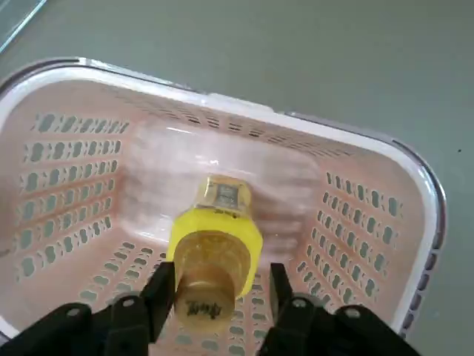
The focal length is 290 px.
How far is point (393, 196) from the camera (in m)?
0.207
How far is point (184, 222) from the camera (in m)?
0.181
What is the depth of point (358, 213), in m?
0.258
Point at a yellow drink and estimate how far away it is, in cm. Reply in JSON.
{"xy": [215, 237], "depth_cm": 17.0}
